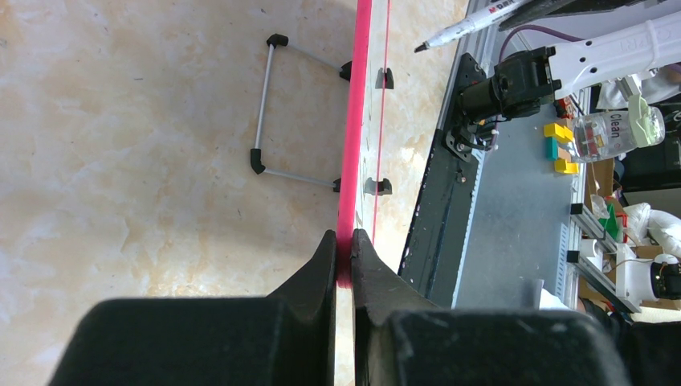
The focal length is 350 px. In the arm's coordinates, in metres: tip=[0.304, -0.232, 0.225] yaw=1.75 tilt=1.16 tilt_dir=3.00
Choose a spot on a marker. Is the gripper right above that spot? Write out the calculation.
Marker: at (447, 38)
Spot straight below the gripper: (211, 248)
Gap right in the image ≈ 0.064 m
Gap up in the image ≈ 0.116 m
Image right, in the arm's axes = (cos(yaw), sin(yaw)) = (cos(1.75), sin(1.75)) = (-0.178, 0.984)
Image up, in the arm's axes = (-sin(yaw), cos(yaw)) = (-0.984, -0.178)
Move = gap right · image right + gap up · image up = 0.064 · (-0.178, 0.984) + 0.116 · (-0.984, -0.178) = (-0.126, 0.042) m
Goal = tip + move = (0.304, -0.232) + (-0.126, 0.042) = (0.178, -0.190) m
Distance to move = √((-0.126)² + 0.042²) = 0.133 m
Lined up (within 0.02 m)? 0.133 ≥ 0.02, so no
